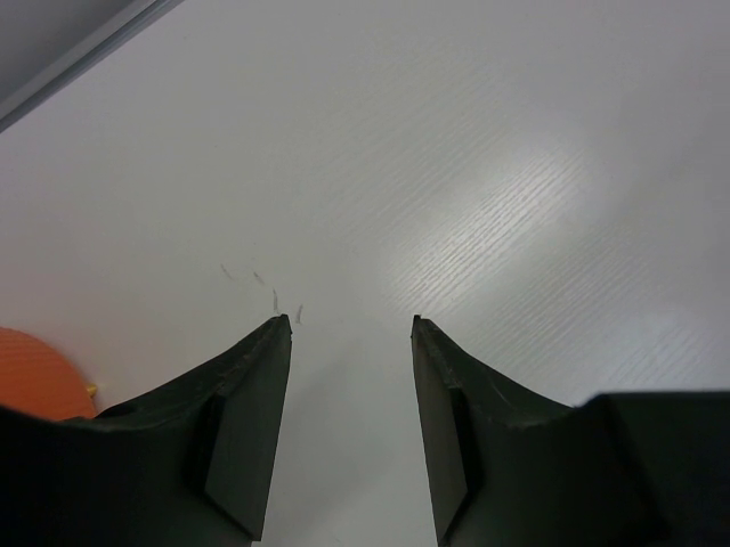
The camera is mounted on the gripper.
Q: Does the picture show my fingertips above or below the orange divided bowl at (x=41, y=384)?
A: Above
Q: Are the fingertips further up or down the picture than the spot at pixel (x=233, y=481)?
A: Up
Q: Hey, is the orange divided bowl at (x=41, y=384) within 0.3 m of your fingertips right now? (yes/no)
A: Yes
